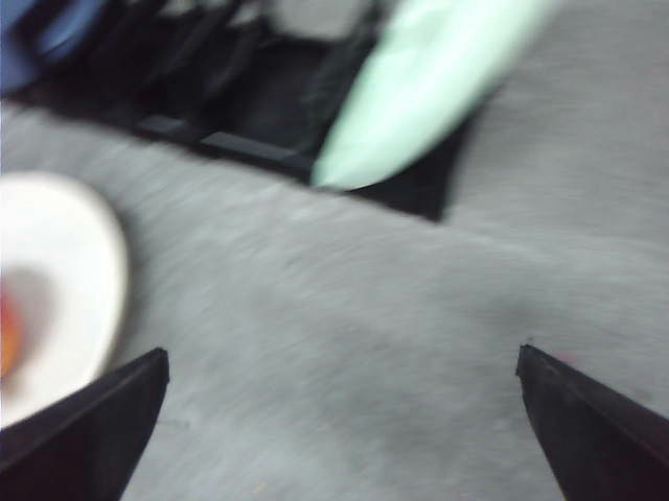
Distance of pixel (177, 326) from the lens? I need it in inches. 11.0 in.
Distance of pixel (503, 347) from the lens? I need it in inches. 9.7 in.
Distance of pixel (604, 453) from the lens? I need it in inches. 3.2 in.
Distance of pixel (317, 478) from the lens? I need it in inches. 9.1 in.
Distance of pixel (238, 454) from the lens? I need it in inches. 9.5 in.
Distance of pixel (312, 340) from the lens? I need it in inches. 10.3 in.
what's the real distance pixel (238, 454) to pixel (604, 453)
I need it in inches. 7.9 in.
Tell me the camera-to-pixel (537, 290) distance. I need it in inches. 10.2 in.
